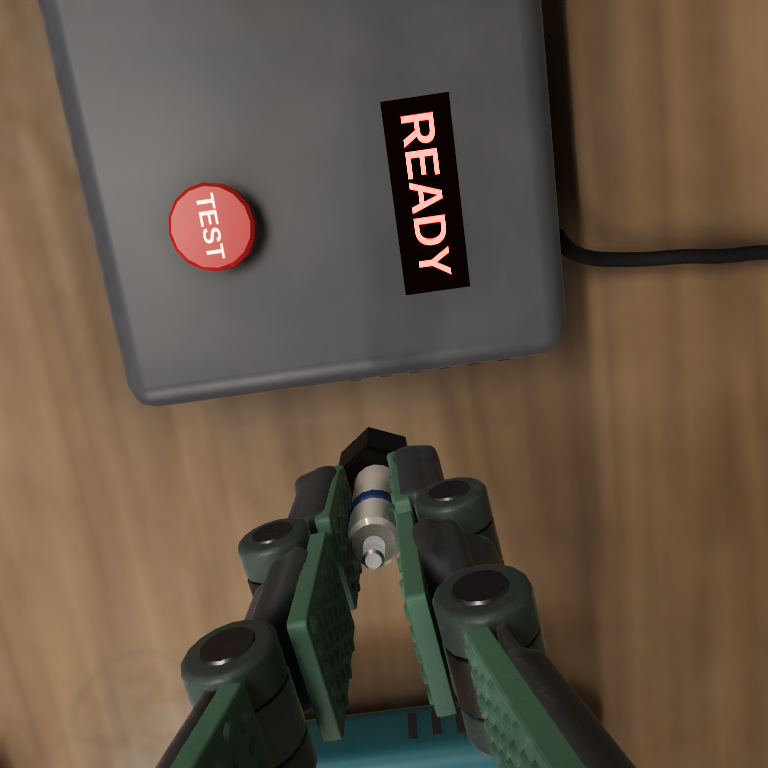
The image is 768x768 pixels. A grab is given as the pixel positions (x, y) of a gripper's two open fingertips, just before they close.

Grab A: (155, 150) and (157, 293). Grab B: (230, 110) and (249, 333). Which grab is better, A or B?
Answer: B

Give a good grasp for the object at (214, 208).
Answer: [[210, 149], [222, 301]]

